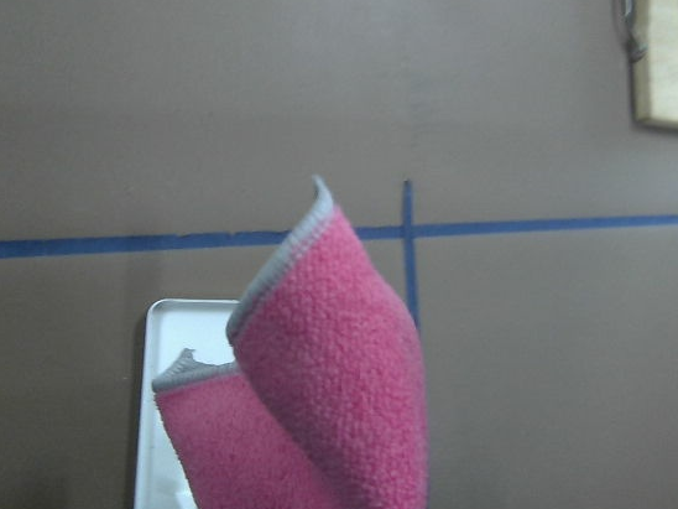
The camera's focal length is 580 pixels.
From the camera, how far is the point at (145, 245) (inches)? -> About 14.1 inches from the camera.
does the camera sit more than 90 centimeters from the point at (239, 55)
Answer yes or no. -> no
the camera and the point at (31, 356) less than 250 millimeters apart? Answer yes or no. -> no
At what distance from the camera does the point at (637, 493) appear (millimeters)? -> 522 millimeters or so.
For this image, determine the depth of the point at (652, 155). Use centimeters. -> Somewhere near 54.4 centimeters.
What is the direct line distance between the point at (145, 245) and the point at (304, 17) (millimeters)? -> ~193 millimeters
